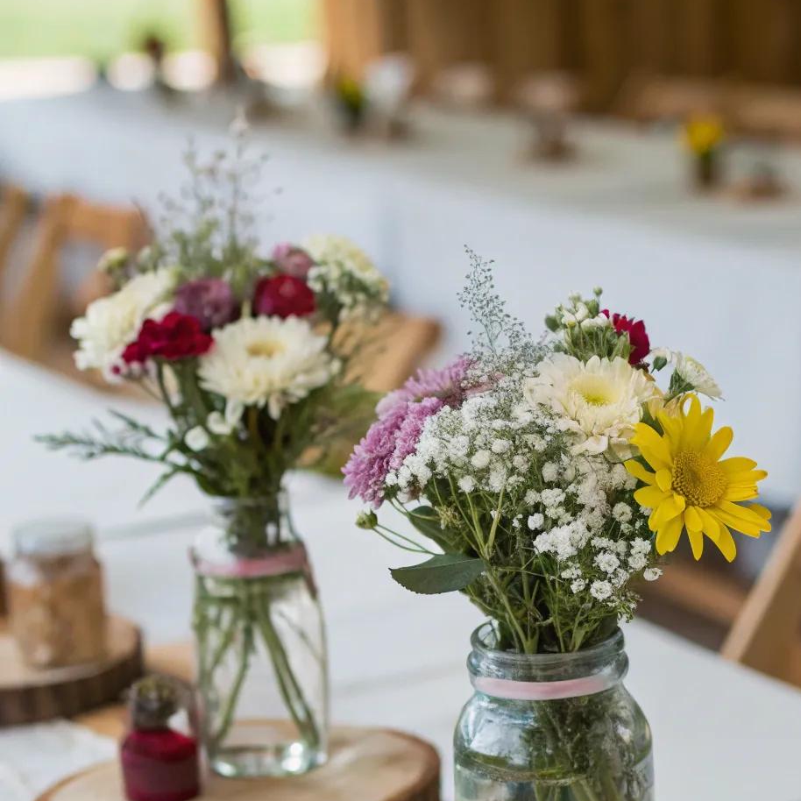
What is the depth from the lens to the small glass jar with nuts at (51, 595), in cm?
155.8
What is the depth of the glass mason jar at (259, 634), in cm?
123.3
